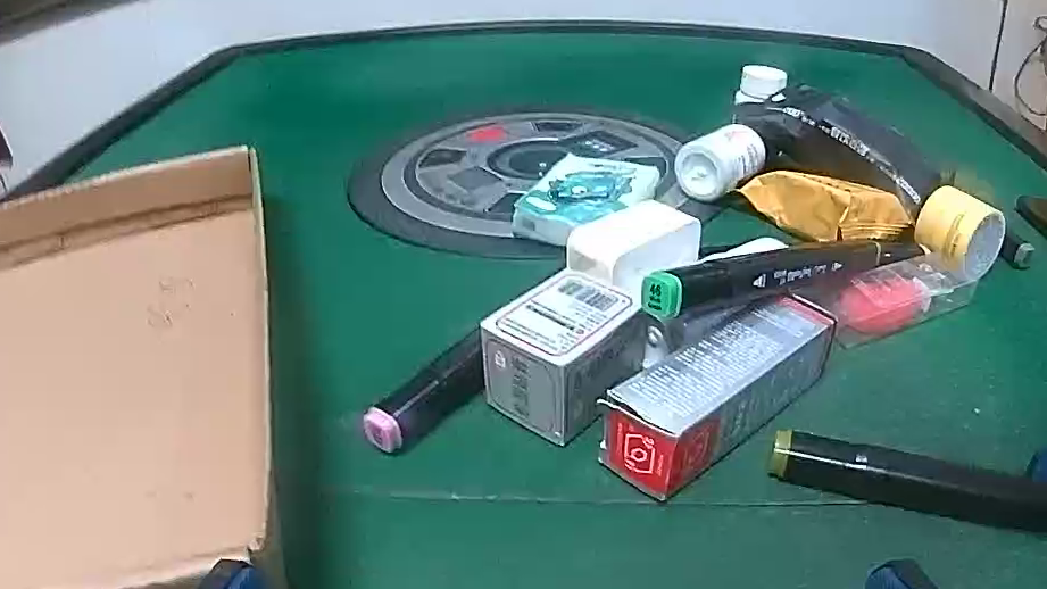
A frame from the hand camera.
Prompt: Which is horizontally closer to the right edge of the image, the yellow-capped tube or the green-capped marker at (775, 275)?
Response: the yellow-capped tube

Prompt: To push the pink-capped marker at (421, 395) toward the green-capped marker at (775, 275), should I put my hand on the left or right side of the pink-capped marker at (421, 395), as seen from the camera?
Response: left

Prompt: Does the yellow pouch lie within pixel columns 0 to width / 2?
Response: no

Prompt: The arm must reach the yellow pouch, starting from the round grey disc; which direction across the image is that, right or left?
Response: right

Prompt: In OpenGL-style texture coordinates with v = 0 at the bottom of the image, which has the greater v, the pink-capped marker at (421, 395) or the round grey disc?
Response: the round grey disc

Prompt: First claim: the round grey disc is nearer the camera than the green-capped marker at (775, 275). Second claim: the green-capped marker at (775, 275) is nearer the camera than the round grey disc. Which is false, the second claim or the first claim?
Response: the first claim

